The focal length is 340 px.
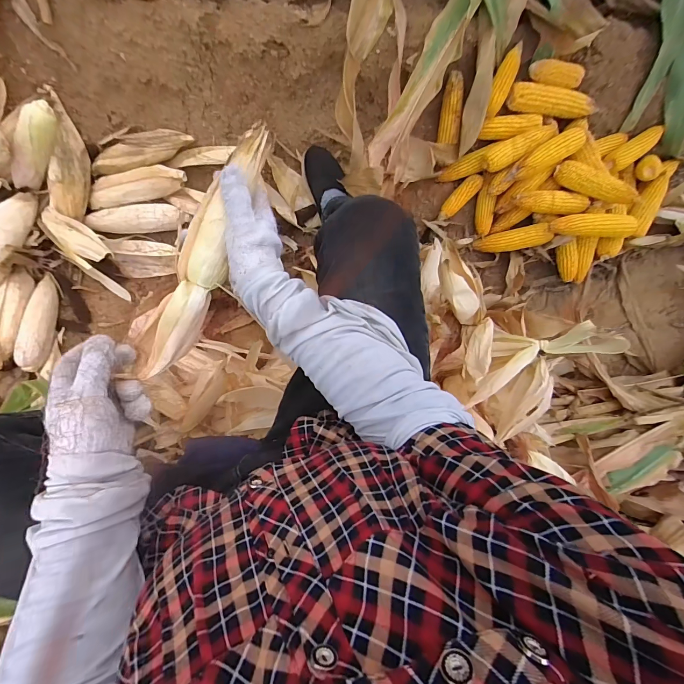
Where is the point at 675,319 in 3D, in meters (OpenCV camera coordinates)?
(0.951, -0.064, 0.973)

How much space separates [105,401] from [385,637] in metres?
0.319

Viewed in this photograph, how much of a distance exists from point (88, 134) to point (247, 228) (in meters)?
0.652

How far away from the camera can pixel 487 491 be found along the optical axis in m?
0.248

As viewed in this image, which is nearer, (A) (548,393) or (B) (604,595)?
(B) (604,595)

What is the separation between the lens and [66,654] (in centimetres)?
28.3

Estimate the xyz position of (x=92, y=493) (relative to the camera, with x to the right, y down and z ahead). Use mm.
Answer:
(-234, 143, 320)

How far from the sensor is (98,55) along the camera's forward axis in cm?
67.8

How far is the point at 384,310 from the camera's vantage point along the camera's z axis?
39.8cm

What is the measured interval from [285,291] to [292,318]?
0.127 ft

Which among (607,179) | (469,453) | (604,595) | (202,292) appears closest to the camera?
(604,595)

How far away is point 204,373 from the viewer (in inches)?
26.73

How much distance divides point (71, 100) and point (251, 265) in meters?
0.693

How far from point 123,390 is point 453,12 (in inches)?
37.33

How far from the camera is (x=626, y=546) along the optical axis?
0.193 m

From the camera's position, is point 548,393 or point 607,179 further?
point 607,179

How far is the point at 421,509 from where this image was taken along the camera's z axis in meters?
0.249

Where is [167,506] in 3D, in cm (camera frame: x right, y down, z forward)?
(-20.9, 19.7, 40.8)

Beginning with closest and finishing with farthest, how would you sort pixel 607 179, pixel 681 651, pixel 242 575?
pixel 681 651
pixel 242 575
pixel 607 179

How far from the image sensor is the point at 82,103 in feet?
2.331

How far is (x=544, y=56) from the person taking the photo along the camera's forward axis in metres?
0.774

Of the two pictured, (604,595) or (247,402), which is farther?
(247,402)

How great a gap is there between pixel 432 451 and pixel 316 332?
17.3cm
